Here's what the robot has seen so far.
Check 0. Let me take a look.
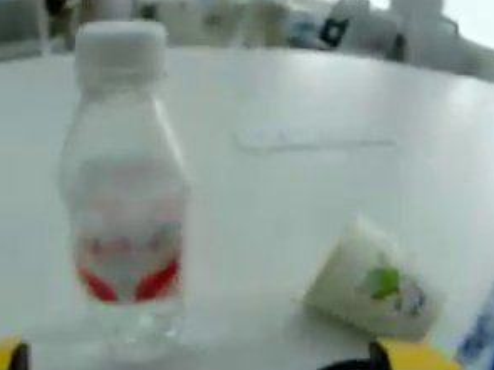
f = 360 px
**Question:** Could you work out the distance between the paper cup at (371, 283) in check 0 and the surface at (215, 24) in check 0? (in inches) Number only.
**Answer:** 111.7

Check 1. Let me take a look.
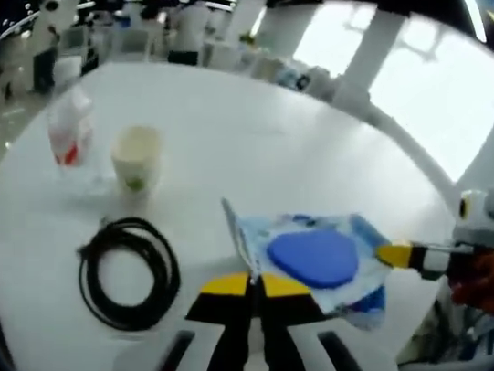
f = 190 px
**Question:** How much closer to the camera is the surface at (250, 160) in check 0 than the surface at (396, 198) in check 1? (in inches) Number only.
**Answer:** 4.1

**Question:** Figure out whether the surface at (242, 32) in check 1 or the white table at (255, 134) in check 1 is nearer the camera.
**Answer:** white table at (255, 134) in check 1

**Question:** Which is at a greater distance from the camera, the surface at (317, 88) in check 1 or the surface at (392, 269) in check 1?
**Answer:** surface at (317, 88) in check 1

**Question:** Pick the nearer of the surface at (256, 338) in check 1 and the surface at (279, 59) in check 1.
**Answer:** surface at (256, 338) in check 1

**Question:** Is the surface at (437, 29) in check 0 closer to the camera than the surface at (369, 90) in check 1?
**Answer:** Yep

